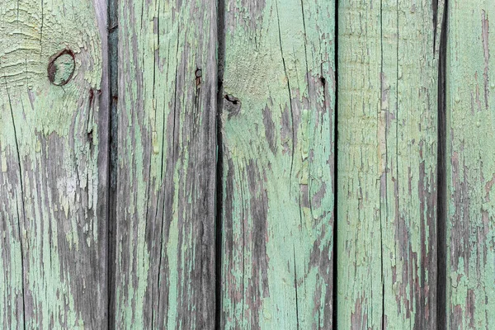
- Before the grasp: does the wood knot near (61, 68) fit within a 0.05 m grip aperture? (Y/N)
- Y
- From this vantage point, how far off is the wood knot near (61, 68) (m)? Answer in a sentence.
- Seen from the camera, the wood knot near (61, 68) lies at a depth of 0.660 m.
